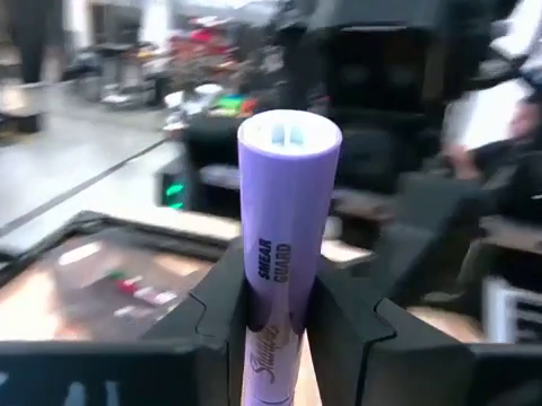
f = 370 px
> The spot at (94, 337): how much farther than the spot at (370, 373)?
41.0 centimeters more distance.
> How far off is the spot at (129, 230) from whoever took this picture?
It's 74.1 centimeters away.
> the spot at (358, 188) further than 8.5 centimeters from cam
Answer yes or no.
Yes.
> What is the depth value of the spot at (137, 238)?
Roughly 71.6 centimeters from the viewpoint.
